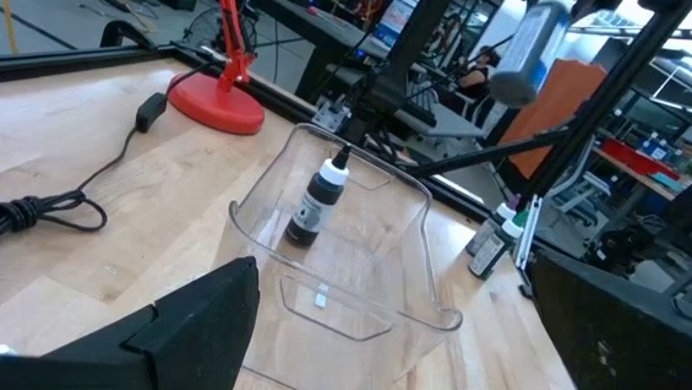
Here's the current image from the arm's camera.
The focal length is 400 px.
Which is at a greater distance from the camera, pixel (594, 292) or pixel (80, 141)? Return JSON.
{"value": "pixel (80, 141)"}
Depth-wise, pixel (598, 157) or pixel (294, 258): which comes first? Return JSON.
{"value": "pixel (294, 258)"}
How much greater is the camera distance to pixel (67, 20) than to pixel (361, 286) in inches? Roughly is fine. Return JSON.
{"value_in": 94}
Please give distance of pixel (361, 286) from pixel (598, 157). Measure in inches. Roughly is fine. Return JSON.
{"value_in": 145}
If I'm looking through this camera, how far away is pixel (180, 189) in inches? Roughly is fine. Return JSON.
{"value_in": 16}
